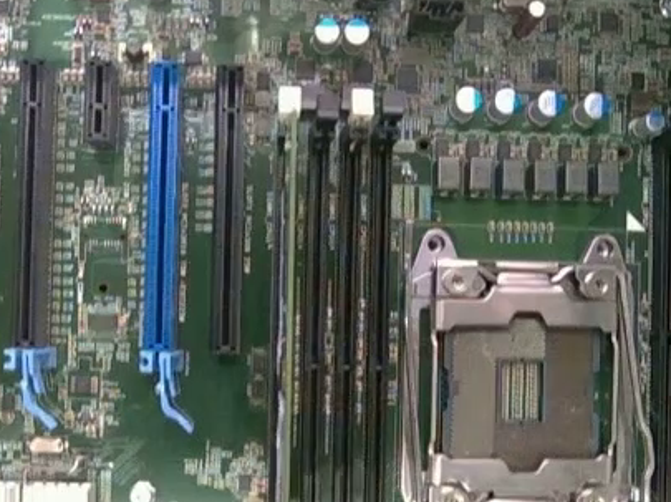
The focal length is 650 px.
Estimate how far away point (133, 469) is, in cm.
21.1
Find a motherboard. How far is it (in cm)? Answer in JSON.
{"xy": [308, 241], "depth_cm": 21.2}
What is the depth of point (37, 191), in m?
0.21
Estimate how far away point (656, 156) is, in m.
0.21
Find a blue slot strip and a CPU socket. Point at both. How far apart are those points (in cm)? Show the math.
Blue slot strip: at (161, 357), depth ≈ 20.0 cm
CPU socket: at (526, 431), depth ≈ 21.2 cm
Gap in the image plane ≈ 11.9 cm
Depth gap = 21.2 - 20.0 = 1.2 cm
Straight-line distance = √(gap in the image plane² + depth gap²) = √(11.9² + 1.2²) = 12.0 cm
